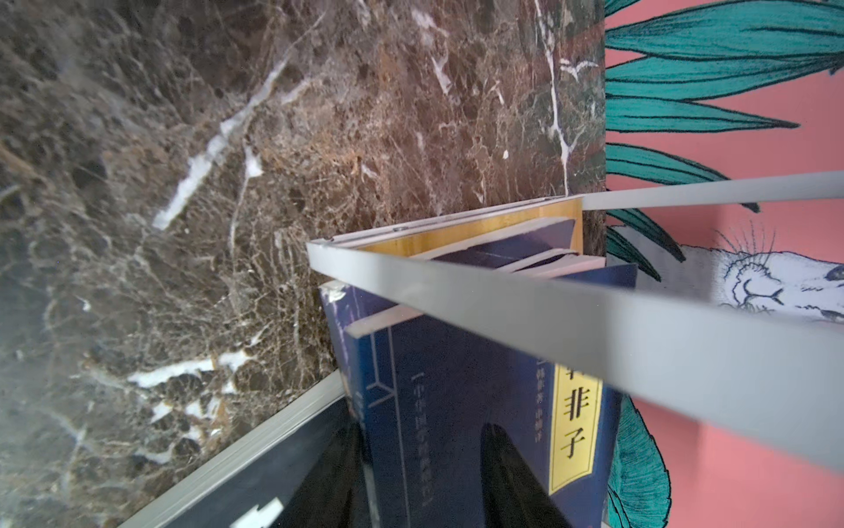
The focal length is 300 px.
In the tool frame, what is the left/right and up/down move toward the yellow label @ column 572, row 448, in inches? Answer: Go 3.0 in to the right and 1.8 in down.
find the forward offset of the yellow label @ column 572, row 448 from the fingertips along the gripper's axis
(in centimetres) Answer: Roughly 3.0 cm.
